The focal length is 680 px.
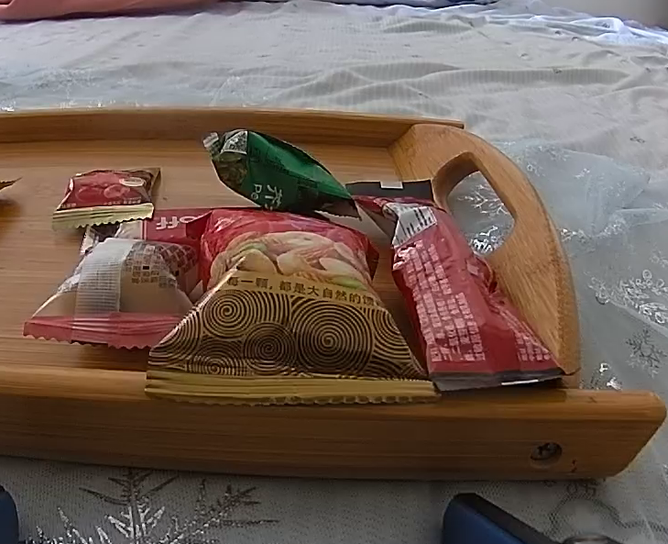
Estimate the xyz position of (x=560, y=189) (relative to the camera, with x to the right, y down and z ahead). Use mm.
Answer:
(116, -43, 335)

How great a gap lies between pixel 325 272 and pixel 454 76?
1.546 feet

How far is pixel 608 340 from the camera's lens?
0.209m

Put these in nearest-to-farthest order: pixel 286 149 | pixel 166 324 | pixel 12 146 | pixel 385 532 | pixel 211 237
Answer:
1. pixel 385 532
2. pixel 166 324
3. pixel 211 237
4. pixel 286 149
5. pixel 12 146

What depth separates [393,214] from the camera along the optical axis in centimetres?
23.7

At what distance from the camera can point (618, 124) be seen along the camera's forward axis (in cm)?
49.5

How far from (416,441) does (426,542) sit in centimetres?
2.3

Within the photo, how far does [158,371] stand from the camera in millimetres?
147

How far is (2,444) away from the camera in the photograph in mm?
148

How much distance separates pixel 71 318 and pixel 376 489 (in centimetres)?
8.8

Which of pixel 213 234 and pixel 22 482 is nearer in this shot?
pixel 22 482

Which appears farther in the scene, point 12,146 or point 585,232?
point 12,146

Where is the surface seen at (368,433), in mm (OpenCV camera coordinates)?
(8, 36, 149)

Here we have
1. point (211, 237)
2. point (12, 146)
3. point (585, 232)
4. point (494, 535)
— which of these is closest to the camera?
point (494, 535)

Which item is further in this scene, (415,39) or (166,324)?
(415,39)

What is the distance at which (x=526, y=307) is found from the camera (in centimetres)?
19.2

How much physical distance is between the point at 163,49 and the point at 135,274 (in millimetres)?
576

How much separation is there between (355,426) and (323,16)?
3.045ft

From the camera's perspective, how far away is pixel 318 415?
0.480 ft

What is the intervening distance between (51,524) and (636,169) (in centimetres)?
36.9

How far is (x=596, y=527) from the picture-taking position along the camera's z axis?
0.148 metres

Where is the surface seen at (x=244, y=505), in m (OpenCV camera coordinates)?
(-0.020, 0.053, 0.147)

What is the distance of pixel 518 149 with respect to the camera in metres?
0.388
